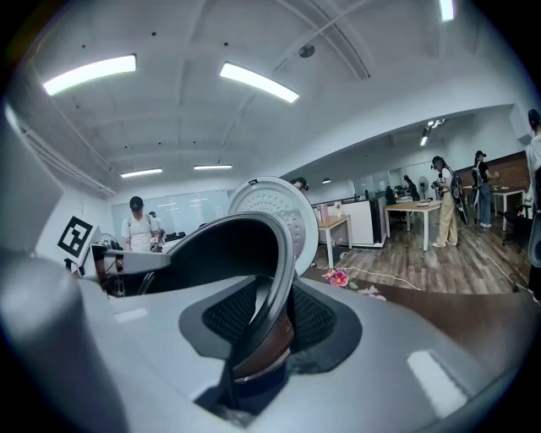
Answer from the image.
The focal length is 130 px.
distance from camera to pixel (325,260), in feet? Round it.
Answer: 7
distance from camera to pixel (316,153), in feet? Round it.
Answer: 9
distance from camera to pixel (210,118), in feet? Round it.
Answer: 9
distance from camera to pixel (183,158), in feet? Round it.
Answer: 13
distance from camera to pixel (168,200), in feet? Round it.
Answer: 13
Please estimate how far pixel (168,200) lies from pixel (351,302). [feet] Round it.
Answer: 18
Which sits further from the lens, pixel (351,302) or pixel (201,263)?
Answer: pixel (201,263)
